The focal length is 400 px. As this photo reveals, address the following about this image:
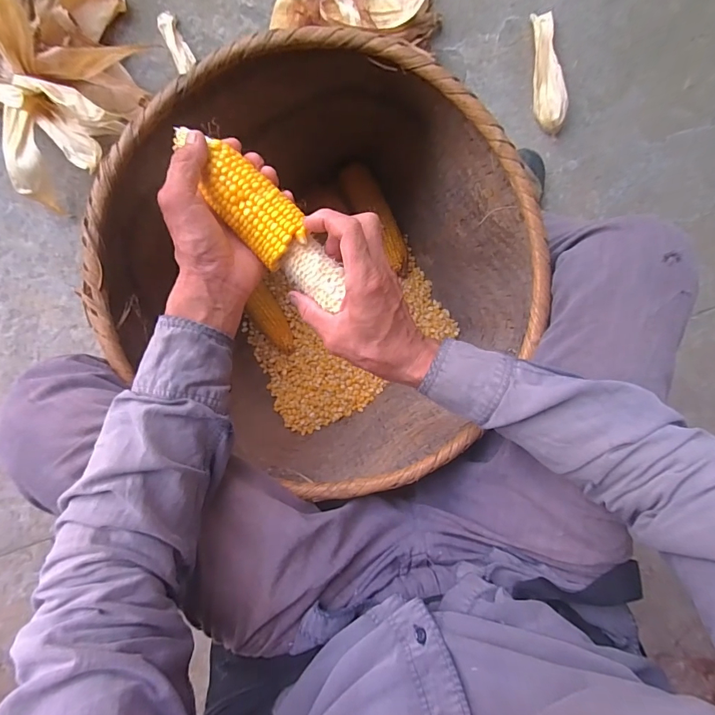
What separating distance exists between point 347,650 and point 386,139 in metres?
0.69

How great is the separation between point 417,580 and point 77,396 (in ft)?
1.13

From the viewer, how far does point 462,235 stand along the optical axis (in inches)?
24.02

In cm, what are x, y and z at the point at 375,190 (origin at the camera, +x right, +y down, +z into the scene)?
(3.3, -29.5, 71.4)

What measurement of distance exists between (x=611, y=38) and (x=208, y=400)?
1035 millimetres

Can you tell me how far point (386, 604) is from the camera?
35.1 centimetres

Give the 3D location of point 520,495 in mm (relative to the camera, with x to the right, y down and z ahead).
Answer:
(167, 141, 413)

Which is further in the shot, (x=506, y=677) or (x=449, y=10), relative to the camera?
(x=449, y=10)

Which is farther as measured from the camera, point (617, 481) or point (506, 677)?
point (617, 481)

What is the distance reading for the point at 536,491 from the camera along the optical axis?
40.4cm

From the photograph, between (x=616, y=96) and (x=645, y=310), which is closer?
(x=645, y=310)

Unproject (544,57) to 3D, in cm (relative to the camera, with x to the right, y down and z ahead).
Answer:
(36.2, -57.9, 78.0)

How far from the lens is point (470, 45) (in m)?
0.79

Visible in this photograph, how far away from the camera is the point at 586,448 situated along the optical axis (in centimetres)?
32.4

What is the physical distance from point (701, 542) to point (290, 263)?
0.36 metres

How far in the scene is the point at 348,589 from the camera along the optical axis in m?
0.40

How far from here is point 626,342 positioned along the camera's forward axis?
0.35 meters

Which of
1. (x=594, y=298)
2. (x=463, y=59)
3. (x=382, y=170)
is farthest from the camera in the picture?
(x=463, y=59)

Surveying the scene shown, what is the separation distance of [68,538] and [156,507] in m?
0.05

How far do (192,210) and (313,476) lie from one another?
1.292 feet

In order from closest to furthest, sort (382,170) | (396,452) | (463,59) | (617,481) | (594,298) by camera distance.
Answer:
1. (617,481)
2. (594,298)
3. (396,452)
4. (382,170)
5. (463,59)

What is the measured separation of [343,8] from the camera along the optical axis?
0.72m

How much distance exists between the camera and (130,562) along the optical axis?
0.886 feet
